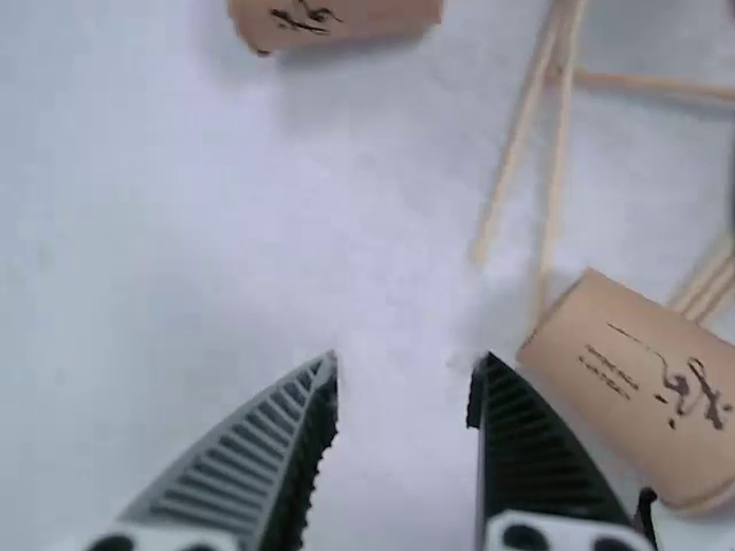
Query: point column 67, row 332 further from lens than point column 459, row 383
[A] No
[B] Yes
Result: B
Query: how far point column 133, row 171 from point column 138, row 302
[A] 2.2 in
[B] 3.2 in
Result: B
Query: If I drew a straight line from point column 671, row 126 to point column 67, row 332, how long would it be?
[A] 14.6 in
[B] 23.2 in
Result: A
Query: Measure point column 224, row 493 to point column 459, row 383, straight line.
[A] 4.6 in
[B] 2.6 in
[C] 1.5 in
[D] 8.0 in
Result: D
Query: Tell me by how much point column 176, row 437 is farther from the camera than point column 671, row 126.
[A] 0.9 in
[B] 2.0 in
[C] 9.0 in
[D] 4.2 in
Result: D
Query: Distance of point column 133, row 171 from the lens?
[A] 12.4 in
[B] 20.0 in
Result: A
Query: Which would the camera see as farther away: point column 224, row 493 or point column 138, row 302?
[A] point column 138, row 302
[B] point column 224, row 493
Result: A
